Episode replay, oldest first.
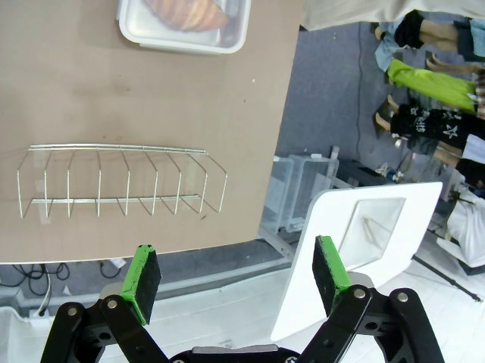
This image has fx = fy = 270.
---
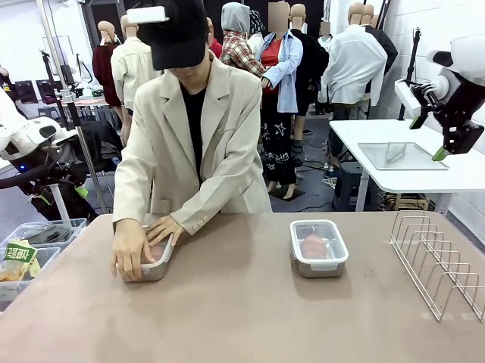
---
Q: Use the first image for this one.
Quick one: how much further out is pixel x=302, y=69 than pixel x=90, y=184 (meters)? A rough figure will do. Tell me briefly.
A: 1.2 m more distance.
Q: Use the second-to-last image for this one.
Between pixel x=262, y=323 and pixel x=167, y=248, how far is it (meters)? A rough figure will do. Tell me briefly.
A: Somewhere around 1.3 m.
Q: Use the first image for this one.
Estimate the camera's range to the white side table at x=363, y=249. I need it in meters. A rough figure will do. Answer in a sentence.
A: I'd estimate 1.0 m.
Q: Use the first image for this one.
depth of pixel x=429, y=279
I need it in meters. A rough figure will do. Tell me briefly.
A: Roughly 2.0 m from the viewpoint.
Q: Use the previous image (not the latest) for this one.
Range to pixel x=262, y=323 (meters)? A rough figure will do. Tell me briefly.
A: About 1.6 m.
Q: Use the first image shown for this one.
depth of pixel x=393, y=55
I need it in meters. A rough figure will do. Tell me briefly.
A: Somewhere near 1.9 m.
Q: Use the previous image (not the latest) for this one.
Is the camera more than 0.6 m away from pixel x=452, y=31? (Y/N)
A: Y
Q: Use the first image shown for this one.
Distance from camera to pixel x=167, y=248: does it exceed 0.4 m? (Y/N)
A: Y
